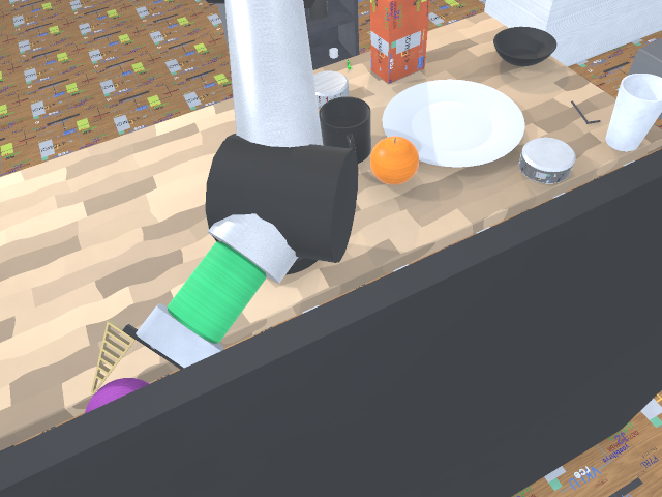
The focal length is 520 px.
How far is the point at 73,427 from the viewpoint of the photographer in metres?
0.274

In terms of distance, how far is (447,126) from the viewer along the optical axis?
0.970m

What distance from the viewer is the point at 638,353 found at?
767 mm

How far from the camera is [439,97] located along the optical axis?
102.2 centimetres

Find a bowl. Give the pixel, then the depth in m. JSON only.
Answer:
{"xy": [524, 46], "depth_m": 1.114}

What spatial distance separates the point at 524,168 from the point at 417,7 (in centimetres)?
37.7

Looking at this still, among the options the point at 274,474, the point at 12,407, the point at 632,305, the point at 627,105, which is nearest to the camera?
the point at 274,474

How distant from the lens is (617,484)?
1.322 meters

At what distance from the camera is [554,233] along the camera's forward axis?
343 millimetres

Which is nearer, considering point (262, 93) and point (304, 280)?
point (262, 93)

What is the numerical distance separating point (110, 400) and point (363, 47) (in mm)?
2578

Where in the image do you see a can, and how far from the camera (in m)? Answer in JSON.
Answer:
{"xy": [546, 161], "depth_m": 0.850}

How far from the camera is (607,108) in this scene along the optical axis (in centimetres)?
97.7

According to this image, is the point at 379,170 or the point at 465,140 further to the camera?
the point at 465,140

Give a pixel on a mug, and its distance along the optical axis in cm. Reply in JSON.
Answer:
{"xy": [347, 117], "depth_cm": 95.1}

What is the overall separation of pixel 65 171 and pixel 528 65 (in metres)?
0.934

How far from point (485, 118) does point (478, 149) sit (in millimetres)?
94

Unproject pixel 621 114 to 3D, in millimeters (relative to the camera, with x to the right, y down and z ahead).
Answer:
(479, -221, 856)

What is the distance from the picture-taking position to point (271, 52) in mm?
495

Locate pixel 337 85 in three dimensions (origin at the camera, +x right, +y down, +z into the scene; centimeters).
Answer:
(1.3, -32.2, 102.5)
